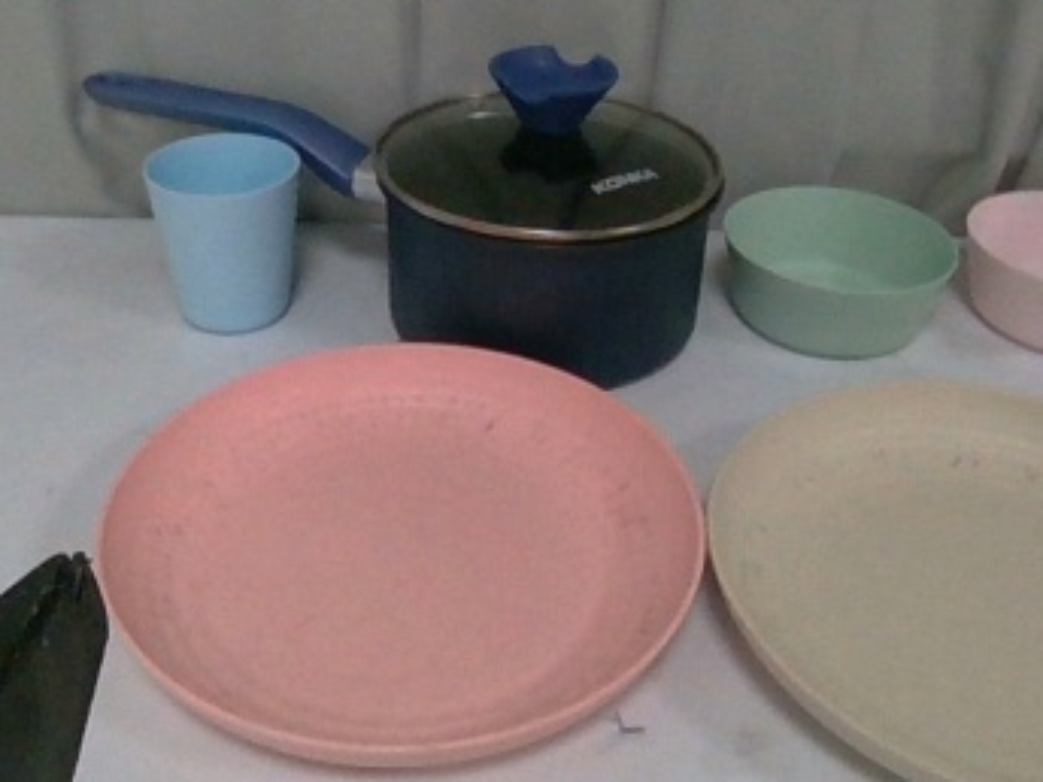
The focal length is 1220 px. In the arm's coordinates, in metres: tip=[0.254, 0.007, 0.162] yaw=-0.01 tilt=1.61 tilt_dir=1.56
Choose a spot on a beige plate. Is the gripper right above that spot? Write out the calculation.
Beige plate: at (917, 538)
Where the gripper would land: below the image
Offset right in the image: about 0.183 m
Offset up in the image: about 0.306 m
Image right, in the arm's axes = (cos(yaw), sin(yaw)) = (cos(-0.01), sin(-0.01)) = (1.000, -0.010)
Image up, in the arm's axes = (-sin(yaw), cos(yaw)) = (0.010, 1.000)
Move = offset right * image right + offset up * image up = 0.183 * (1.000, -0.010) + 0.306 * (0.010, 1.000) = (0.186, 0.304) m
New position = tip + move = (0.254, 0.007) + (0.186, 0.304) = (0.440, 0.311) m
Distance to move = sqrt(0.186^2 + 0.304^2) = 0.356 m
Lined up (within 0.02 m)? 0.356 >= 0.02, so no
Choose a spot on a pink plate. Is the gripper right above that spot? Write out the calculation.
Pink plate: at (389, 553)
Where the gripper would land: below the image
Offset right in the image: about -0.027 m
Offset up in the image: about 0.297 m
Image right, in the arm's axes = (cos(yaw), sin(yaw)) = (cos(-0.01), sin(-0.01)) = (1.000, -0.010)
Image up, in the arm's axes = (-sin(yaw), cos(yaw)) = (0.010, 1.000)
Move = offset right * image right + offset up * image up = -0.027 * (1.000, -0.010) + 0.297 * (0.010, 1.000) = (-0.024, 0.297) m
New position = tip + move = (0.254, 0.007) + (-0.024, 0.297) = (0.230, 0.304) m
Distance to move = sqrt((-0.024)^2 + 0.297^2) = 0.298 m
Lined up (within 0.02 m)? 0.298 >= 0.02, so no
